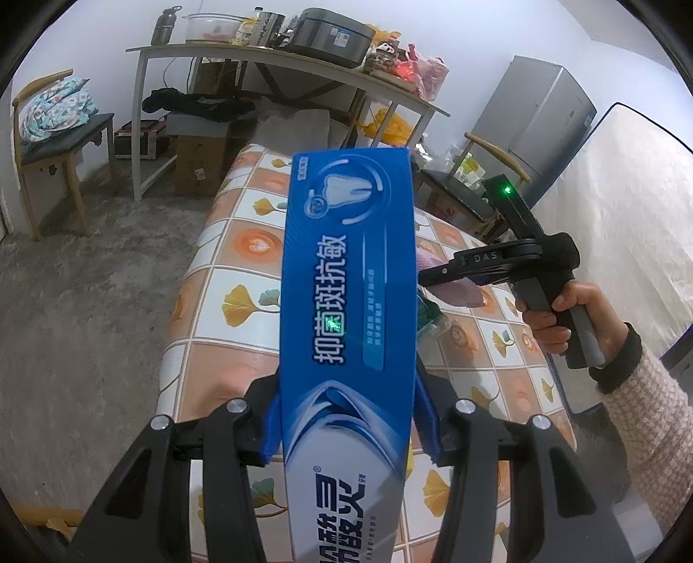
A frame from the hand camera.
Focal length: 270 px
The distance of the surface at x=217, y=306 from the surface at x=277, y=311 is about 7 centimetres.
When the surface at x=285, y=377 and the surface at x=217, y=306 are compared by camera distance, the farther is the surface at x=217, y=306.
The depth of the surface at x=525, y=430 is 6 centimetres.
